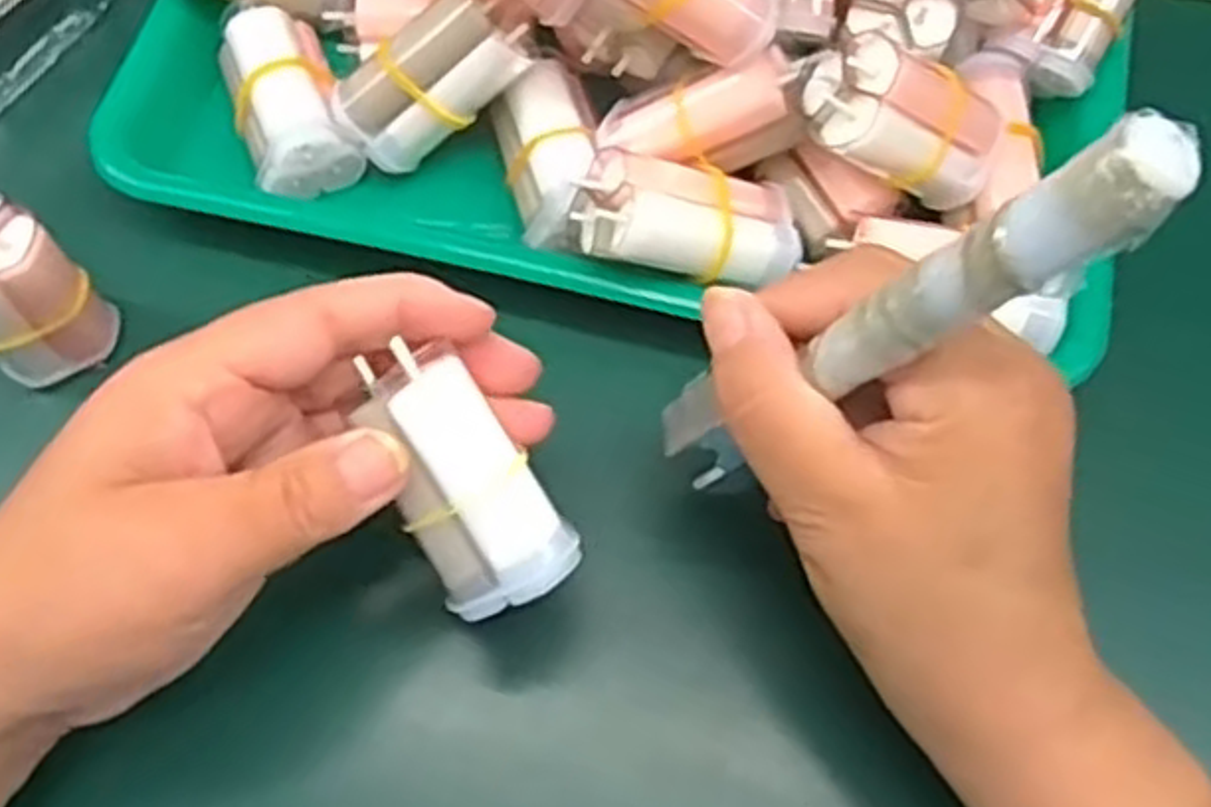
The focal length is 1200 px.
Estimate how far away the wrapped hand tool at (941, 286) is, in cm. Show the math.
Edge pixels: (670, 454), (1198, 132)
Real size across the view ~ 13.5 cm
Apparent size = sqrt((1198 - 670)**2 + (454 - 132)**2) = 618 px
Depth = focal length * real size / apparent size = 1200 * 13.5 / 618 = 26.2 cm
